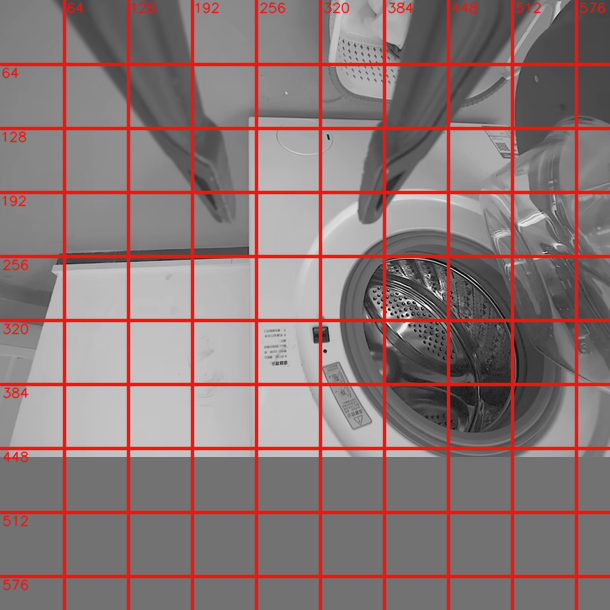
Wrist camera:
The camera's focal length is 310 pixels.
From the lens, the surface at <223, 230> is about 105.8 cm away.
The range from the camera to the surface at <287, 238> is 49.9 cm.
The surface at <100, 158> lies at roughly 75.3 cm from the camera.
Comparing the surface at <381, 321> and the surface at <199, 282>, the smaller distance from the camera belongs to the surface at <381, 321>.
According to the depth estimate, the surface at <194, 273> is 107.8 cm from the camera.
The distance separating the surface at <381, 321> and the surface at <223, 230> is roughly 57.9 cm.
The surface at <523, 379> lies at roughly 48.5 cm from the camera.
